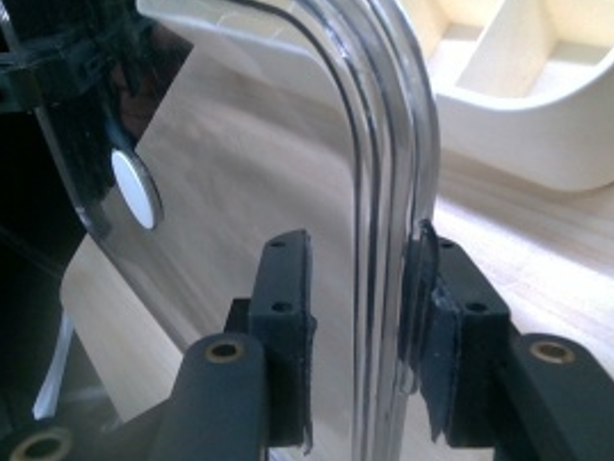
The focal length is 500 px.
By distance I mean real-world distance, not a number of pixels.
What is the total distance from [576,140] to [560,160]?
1.6cm

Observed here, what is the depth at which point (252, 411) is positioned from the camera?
0.191 ft

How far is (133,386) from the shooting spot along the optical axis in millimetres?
311

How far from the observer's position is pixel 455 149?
0.687ft

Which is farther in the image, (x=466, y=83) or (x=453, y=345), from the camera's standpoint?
(x=466, y=83)

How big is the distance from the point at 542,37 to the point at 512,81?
0.021m

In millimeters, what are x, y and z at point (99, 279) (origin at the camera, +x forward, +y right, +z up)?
(381, -159, -38)

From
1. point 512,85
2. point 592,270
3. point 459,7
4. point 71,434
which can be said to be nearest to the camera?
point 71,434

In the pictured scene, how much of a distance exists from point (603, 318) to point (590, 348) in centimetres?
1.1

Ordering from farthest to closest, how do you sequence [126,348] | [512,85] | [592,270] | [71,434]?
[126,348], [512,85], [592,270], [71,434]

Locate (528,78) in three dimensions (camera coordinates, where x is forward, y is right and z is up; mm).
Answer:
(200, 90, 61)

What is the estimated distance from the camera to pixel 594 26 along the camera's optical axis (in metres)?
0.183

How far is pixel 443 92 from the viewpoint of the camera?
0.142 m

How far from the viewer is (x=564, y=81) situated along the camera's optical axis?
0.197 metres

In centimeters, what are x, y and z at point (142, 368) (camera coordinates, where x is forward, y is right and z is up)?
(30.9, -10.3, -8.7)

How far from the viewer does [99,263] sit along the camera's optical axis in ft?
1.278

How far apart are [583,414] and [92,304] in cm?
37.5

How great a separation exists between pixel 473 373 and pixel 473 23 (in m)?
0.201

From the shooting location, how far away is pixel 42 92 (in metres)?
0.298

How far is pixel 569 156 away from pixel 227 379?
13.4cm

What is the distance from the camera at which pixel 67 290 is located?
411 millimetres

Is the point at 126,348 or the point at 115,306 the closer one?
the point at 126,348

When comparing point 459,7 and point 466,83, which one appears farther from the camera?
point 459,7
